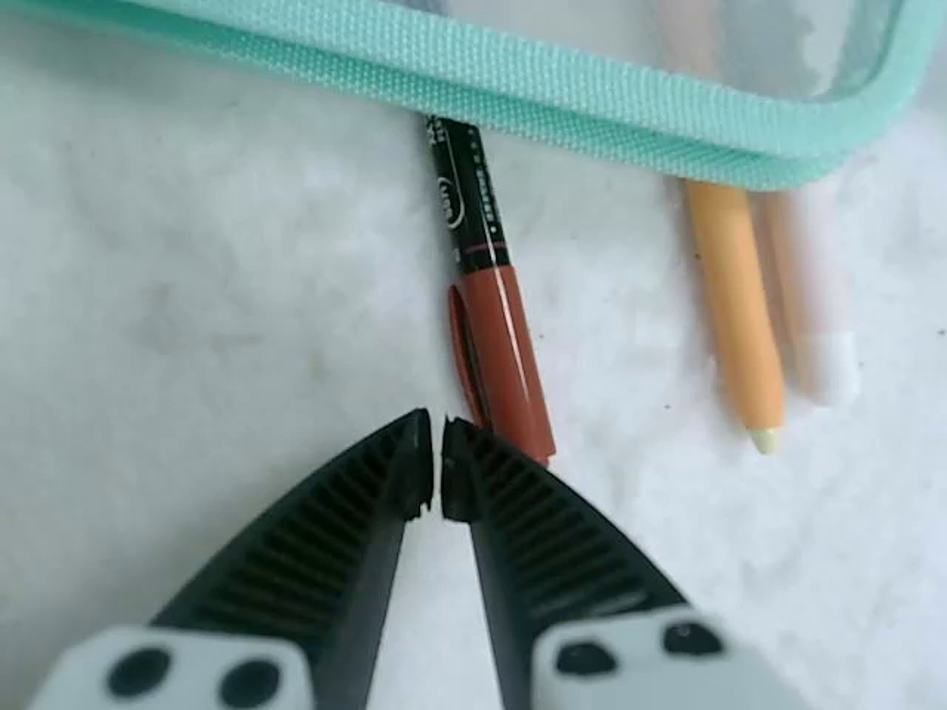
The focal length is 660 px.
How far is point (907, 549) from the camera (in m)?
0.194
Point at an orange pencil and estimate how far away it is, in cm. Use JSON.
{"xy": [734, 318], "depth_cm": 17.6}
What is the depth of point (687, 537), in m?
0.184
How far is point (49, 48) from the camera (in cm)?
15.4
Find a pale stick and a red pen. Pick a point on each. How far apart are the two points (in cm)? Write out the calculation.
Pale stick: at (811, 318), depth ≈ 18.2 cm
Red pen: at (500, 333), depth ≈ 16.1 cm
Gap in the image plane ≈ 8.5 cm
Depth gap = 18.2 − 16.1 = 2.1 cm
Total distance = √(gap in the image plane² + depth gap²) = √(8.5² + 2.1²) = 8.8 cm
